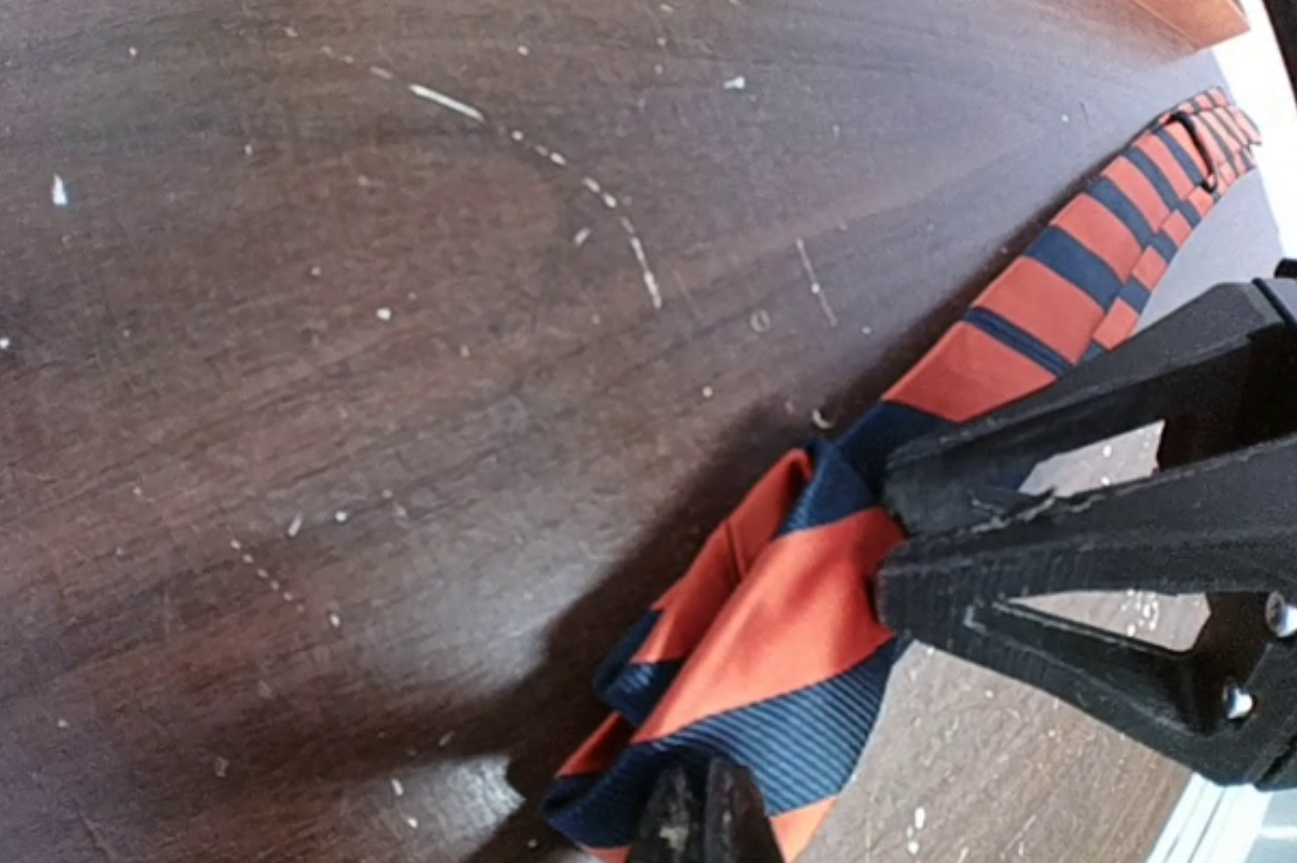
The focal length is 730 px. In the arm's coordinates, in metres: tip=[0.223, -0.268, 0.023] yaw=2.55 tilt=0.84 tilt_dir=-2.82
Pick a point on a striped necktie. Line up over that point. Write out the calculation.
Striped necktie: at (756, 663)
Going straight down, the gripper lands at: (650, 770)
Offset right in the picture ≈ 0.005 m
Offset up in the picture ≈ 0.019 m
Picture right, in the arm's axes = (cos(yaw), sin(yaw)) = (cos(2.55), sin(2.55)) = (-0.830, 0.558)
Picture up, in the arm's axes = (-sin(yaw), cos(yaw)) = (-0.558, -0.830)
Move = offset right · picture right + offset up · picture up = 0.005 · (-0.830, 0.558) + 0.019 · (-0.558, -0.830) = (-0.015, -0.013) m
Target = tip + move = (0.223, -0.268) + (-0.015, -0.013) = (0.208, -0.281) m
Distance to move = √((-0.015)² + (-0.013)²) = 0.01985 m
Lined up before moving (within 0.02 m)? 0.01985 < 0.02, so yes
